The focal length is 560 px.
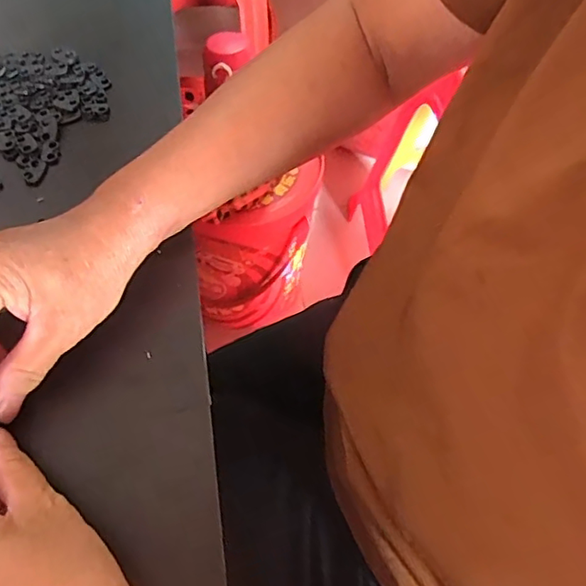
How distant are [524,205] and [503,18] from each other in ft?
0.308

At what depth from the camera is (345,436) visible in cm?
35.2

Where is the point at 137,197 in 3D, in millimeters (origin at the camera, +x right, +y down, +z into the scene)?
(-82, -50, 282)

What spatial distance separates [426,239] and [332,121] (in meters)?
0.092

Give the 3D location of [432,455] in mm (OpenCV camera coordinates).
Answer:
(63, 77, 286)

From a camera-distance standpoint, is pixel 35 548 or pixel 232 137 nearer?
pixel 35 548

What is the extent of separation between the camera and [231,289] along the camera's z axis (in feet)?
3.266

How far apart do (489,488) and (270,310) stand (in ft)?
2.866

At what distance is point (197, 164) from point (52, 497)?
0.590 feet

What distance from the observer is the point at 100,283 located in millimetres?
264

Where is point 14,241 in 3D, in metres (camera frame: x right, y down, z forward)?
(-0.130, -0.024, 0.243)

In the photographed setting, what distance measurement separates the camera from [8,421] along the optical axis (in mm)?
260

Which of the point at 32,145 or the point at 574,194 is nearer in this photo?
the point at 574,194

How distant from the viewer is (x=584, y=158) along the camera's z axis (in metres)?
0.228

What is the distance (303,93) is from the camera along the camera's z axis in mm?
334

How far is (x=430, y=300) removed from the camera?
0.306 metres

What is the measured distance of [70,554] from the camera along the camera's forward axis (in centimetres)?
20.2

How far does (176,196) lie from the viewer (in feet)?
0.954

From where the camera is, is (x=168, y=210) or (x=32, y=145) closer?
(x=168, y=210)

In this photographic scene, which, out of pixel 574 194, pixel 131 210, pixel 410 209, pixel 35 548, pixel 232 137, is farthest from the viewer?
pixel 410 209

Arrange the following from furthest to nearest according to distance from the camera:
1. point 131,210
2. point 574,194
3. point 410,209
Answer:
point 410,209
point 131,210
point 574,194

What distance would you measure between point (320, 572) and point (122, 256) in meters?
0.243

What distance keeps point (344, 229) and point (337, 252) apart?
5.9 cm
